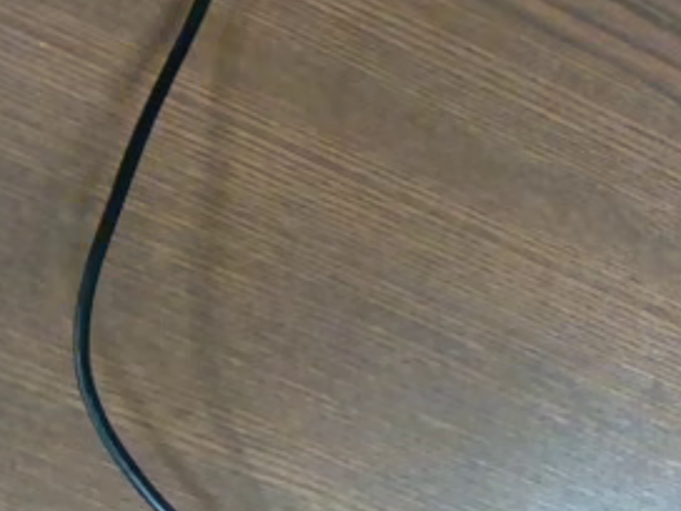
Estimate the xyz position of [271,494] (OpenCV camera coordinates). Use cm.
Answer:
(-2.3, 8.0, 26.7)

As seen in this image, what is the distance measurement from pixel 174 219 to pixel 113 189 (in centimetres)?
2.1

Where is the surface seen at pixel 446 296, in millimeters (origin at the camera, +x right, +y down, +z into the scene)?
(36, 14, 271)

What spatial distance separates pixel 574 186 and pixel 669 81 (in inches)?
1.89

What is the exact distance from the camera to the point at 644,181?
27.7 centimetres

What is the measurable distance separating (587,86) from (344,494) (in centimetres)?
15.9

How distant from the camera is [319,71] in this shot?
267 mm

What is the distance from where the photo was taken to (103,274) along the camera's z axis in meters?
0.26

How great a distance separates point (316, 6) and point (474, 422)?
14.6 cm

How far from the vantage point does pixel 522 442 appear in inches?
10.81

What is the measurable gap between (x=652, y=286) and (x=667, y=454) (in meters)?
0.06

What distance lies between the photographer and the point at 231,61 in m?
0.26

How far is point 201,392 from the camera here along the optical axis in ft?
0.87

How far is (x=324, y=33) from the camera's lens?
0.875 ft

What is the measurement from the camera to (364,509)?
0.886 ft

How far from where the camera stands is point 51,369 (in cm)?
26.0

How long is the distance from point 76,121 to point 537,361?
0.17 m

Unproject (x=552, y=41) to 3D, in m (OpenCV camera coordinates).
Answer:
(0.070, -0.070, 0.274)
